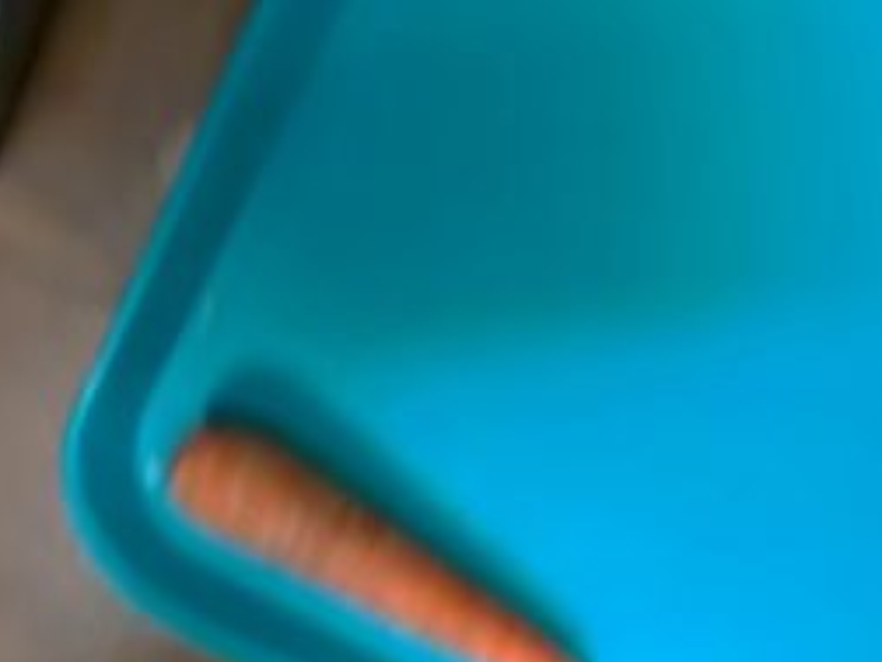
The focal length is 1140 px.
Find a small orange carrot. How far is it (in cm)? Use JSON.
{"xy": [250, 492], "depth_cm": 27.5}
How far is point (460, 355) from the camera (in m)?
0.284
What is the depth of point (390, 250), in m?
0.274
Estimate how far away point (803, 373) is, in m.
0.280
